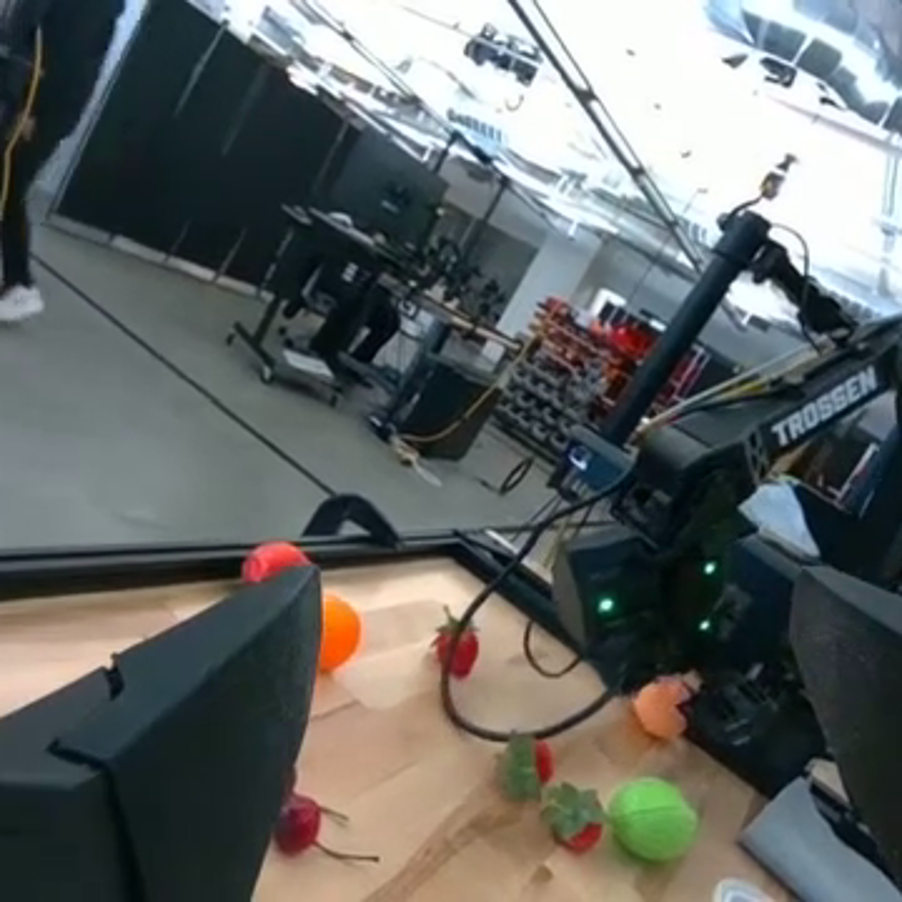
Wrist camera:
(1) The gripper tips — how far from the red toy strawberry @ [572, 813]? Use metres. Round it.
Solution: I'd put it at 0.43 metres.
